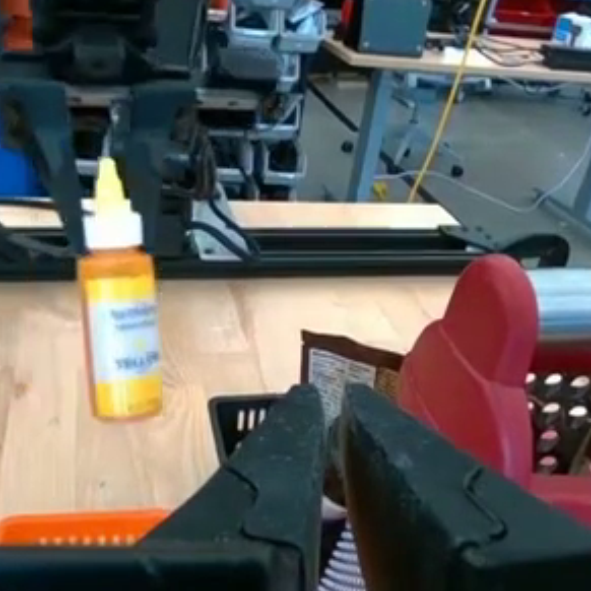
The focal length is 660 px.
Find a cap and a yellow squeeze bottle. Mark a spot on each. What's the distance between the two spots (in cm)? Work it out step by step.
Cap: at (112, 226), depth ≈ 29.8 cm
Yellow squeeze bottle: at (118, 273), depth ≈ 29.8 cm
Offset in the image plane ≈ 2.1 cm
Depth offset = 29.8 - 29.8 = 0.0 cm
Straight-line distance = √(offset in the image plane² + depth offset²) = √(2.1² + 0.0²) = 2.1 cm
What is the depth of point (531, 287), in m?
0.186
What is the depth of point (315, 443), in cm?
8.1
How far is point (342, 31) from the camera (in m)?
2.153
